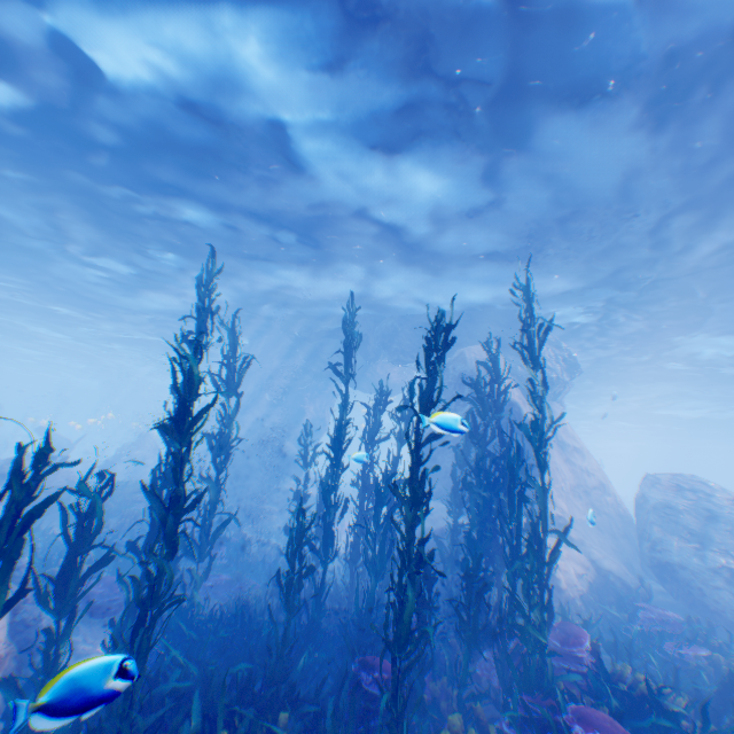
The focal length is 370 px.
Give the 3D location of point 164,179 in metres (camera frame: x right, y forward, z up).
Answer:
(-6.70, 12.16, 6.21)

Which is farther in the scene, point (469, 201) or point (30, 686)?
point (469, 201)

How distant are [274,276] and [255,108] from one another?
9.09m

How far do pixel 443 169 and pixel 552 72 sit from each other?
10.8 feet

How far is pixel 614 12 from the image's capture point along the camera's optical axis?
661 cm

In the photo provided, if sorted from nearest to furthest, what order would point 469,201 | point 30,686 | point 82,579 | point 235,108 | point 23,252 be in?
1. point 82,579
2. point 30,686
3. point 235,108
4. point 469,201
5. point 23,252

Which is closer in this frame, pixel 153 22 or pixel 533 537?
pixel 533 537

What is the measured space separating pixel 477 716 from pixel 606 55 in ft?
39.6

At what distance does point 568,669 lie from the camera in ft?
19.5

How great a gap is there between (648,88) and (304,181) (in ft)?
28.8

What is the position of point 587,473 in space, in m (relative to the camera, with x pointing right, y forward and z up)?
(10.02, 16.66, -4.81)

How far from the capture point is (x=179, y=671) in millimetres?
5598

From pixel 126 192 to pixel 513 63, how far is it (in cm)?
1274

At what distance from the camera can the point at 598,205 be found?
1111 cm

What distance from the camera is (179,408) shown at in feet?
16.6

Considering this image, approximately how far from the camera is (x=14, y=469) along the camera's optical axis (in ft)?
13.2

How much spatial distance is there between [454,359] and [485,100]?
31.6 feet

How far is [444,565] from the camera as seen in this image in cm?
982

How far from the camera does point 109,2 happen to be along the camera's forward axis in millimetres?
7371

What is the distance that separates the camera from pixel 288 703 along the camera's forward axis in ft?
17.2

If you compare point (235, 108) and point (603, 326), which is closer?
point (235, 108)

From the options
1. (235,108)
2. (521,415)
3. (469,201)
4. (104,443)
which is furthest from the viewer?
(104,443)

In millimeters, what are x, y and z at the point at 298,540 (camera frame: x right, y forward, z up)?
(-1142, 6141, -2907)
